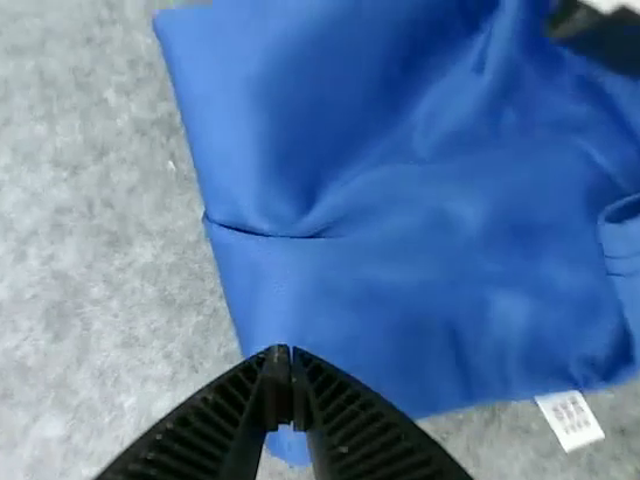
Input: How long is the small white tag? Report lengths in inches. Digits only.
Output: 0.9
Input: What's the camera's distance to the small white tag? Report lengths in inches. Digits only.
Output: 8.0
Input: I'm about to grab the small white tag. How wide is it? Report lengths in inches. Digits only.
Output: 0.6
